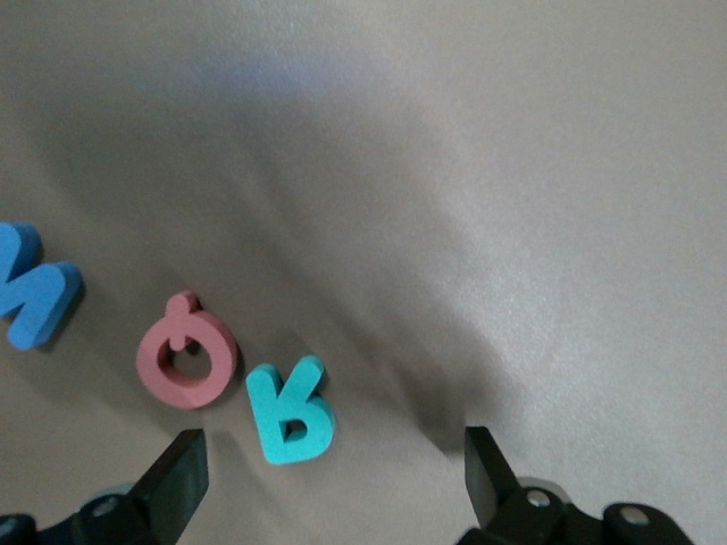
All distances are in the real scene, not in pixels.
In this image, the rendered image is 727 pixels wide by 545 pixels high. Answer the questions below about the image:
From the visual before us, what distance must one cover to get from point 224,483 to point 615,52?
19.8cm

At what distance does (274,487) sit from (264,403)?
0.117ft

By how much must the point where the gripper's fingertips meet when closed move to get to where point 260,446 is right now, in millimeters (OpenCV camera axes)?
(-27, 2, -7)

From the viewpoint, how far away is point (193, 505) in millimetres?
137

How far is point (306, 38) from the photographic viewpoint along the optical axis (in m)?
0.141

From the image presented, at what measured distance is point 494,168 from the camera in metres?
0.144

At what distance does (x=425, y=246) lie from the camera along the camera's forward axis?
0.148 metres

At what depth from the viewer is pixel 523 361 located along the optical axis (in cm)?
15.1

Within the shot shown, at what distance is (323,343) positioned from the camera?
0.152m

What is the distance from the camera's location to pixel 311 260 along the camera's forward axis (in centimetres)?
14.9

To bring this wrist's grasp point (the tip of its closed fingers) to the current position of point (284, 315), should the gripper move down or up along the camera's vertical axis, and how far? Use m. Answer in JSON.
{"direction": "up", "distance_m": 0.046}

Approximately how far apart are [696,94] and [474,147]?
0.073 meters

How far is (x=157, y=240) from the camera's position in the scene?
0.149m

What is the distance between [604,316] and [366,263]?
8.3cm

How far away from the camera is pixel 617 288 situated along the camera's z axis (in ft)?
0.484

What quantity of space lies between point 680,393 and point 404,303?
0.101 metres

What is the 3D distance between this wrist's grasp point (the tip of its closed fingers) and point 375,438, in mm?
17

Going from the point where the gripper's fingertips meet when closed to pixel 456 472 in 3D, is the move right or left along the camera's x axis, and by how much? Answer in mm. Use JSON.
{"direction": "right", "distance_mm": 43}

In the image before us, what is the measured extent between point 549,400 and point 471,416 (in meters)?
0.027

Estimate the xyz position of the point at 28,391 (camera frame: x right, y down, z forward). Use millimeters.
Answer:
(-121, 42, 157)

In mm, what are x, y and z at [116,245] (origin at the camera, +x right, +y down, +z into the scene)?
(-86, -10, 150)

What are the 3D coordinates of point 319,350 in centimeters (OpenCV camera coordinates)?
(-1.6, 2.6, 15.2)
